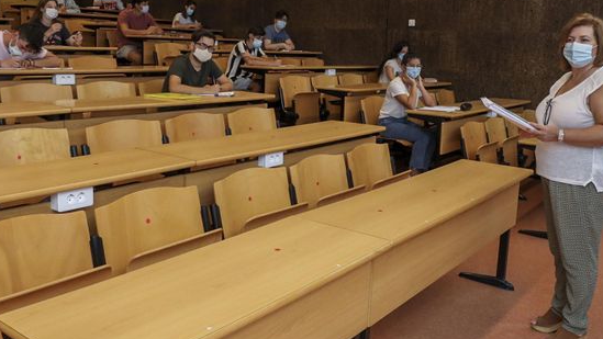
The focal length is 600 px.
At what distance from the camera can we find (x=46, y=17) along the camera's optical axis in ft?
16.8

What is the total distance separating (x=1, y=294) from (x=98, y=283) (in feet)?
1.42

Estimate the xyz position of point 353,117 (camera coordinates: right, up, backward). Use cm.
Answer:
(50, 51, -585)

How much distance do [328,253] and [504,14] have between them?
6.43 metres

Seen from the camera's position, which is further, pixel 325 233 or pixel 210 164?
pixel 210 164

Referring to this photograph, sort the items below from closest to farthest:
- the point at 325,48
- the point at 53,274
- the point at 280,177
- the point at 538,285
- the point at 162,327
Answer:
1. the point at 162,327
2. the point at 53,274
3. the point at 280,177
4. the point at 538,285
5. the point at 325,48

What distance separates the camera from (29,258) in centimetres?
202

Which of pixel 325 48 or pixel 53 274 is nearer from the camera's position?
pixel 53 274

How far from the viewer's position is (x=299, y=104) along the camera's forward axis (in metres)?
6.46

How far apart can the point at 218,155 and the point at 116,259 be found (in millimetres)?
1095

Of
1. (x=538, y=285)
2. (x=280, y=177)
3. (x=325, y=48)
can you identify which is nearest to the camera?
(x=280, y=177)

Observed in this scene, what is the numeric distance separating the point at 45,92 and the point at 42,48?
0.92 metres

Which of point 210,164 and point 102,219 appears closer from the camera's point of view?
point 102,219

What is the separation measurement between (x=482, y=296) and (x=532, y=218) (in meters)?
1.83

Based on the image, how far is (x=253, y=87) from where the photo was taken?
759cm

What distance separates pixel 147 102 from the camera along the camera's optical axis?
4331 mm

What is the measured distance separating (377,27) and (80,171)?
678 centimetres

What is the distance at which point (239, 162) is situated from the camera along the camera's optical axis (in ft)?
11.7

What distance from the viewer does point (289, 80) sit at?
665 cm

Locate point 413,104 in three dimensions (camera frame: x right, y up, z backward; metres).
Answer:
(1.04, 0.62, -5.64)

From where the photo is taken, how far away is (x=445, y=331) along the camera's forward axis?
10.2 feet

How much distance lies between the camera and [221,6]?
10.8 metres

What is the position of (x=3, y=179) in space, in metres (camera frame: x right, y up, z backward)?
(-1.25, -0.04, -2.53)
